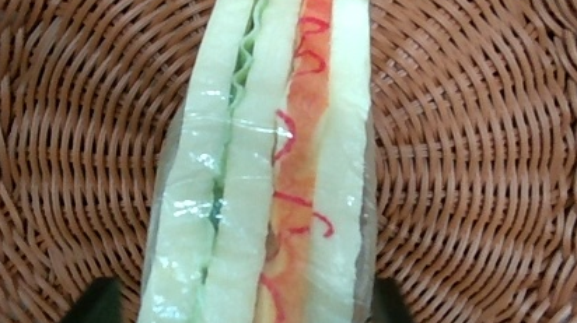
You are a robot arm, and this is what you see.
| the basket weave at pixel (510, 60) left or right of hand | right |
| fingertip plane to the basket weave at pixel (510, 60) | 0.051 metres |
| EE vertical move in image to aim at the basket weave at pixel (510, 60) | up |
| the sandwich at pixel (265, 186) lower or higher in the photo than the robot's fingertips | higher |
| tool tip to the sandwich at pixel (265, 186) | 0.043 metres |
